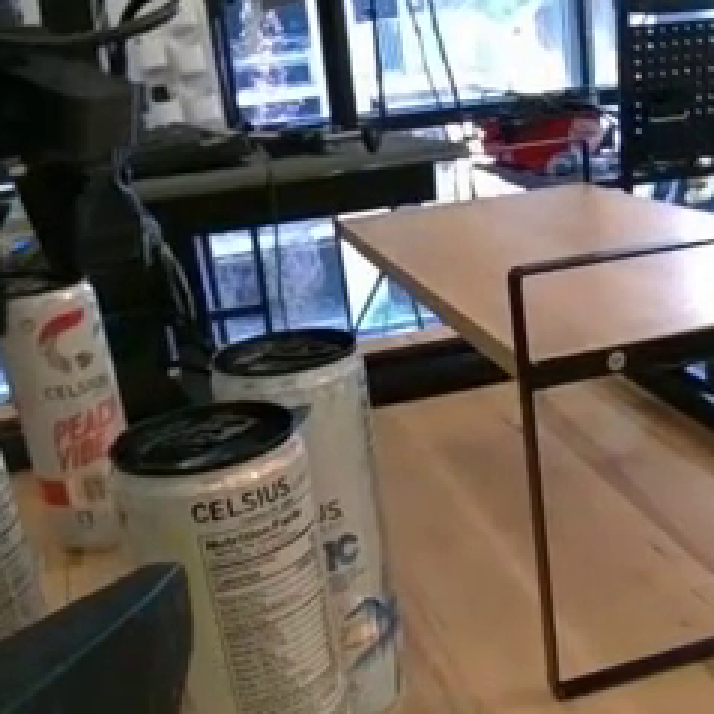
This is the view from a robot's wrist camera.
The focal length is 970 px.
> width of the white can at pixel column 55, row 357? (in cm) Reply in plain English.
The span of the white can at pixel column 55, row 357 from edge to edge is 5 centimetres.
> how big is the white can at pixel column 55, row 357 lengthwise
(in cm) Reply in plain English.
The estimated length of the white can at pixel column 55, row 357 is 16 centimetres.
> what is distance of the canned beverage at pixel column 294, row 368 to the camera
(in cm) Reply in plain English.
The distance between the lens and the canned beverage at pixel column 294, row 368 is 34 centimetres.
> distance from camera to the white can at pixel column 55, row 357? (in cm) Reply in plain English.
The depth of the white can at pixel column 55, row 357 is 53 centimetres.
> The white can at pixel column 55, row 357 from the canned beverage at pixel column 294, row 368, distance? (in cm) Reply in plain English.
The actual distance between the white can at pixel column 55, row 357 and the canned beverage at pixel column 294, row 368 is close to 25 centimetres.
